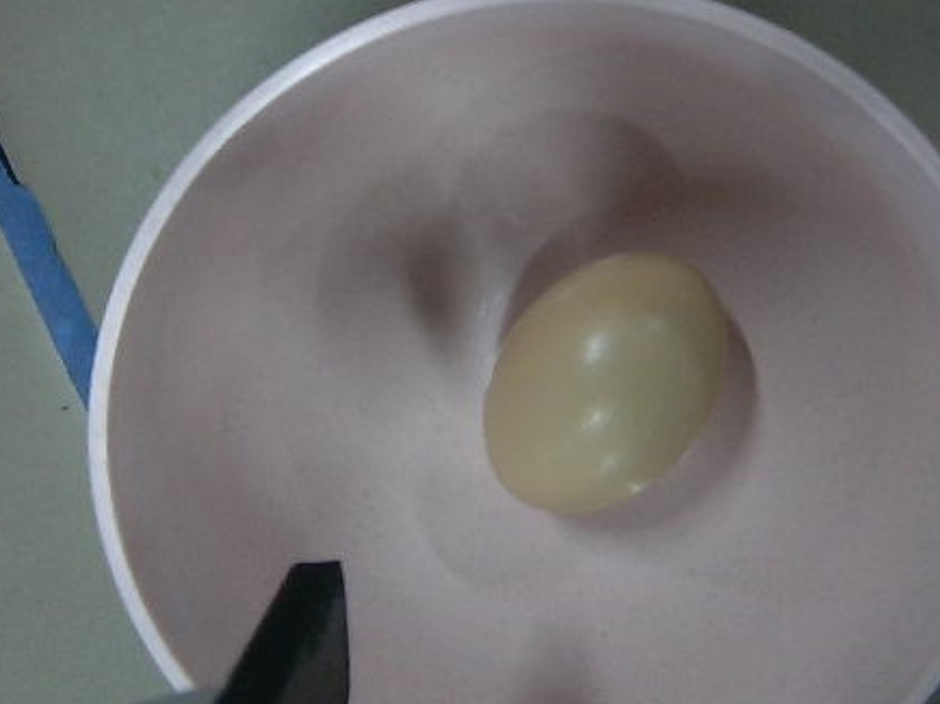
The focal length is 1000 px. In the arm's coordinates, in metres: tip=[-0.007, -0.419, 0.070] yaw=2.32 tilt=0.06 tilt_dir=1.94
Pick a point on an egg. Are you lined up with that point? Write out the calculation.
Egg: at (607, 382)
Where the gripper would land: (623, 501)
Gap right in the picture: about -0.004 m
Gap up in the picture: about 0.024 m
Picture right, in the arm's axes = (cos(yaw), sin(yaw)) = (cos(2.32), sin(2.32)) = (-0.681, 0.732)
Picture up, in the arm's axes = (-sin(yaw), cos(yaw)) = (-0.732, -0.681)
Move = gap right * picture right + gap up * picture up = -0.004 * (-0.681, 0.732) + 0.024 * (-0.732, -0.681) = (-0.015, -0.019) m
Goal = tip + move = (-0.007, -0.419) + (-0.015, -0.019) = (-0.022, -0.438) m
Length of the move = sqrt((-0.015)^2 + (-0.019)^2) = 0.024 m
Lined up (within 0.02 m)? 0.024 >= 0.02, so no
